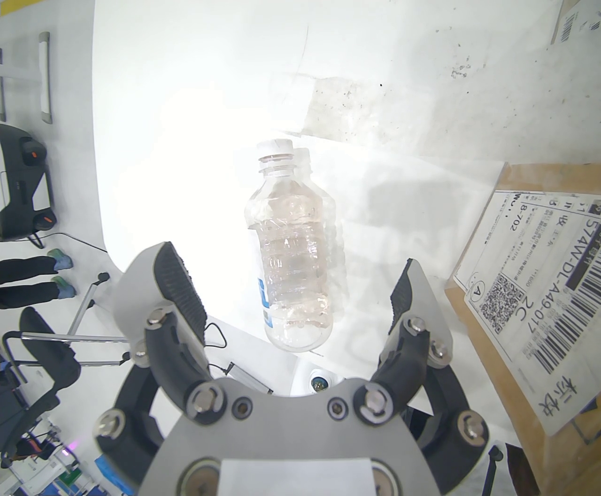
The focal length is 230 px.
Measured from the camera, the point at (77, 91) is 39.8 in away.
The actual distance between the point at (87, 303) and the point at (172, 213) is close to 59.9 in.
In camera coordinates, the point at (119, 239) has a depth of 13.1 in.
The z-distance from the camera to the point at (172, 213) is 11.1 in.
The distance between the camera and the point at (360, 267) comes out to 8.7 in.
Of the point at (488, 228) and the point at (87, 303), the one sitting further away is the point at (87, 303).
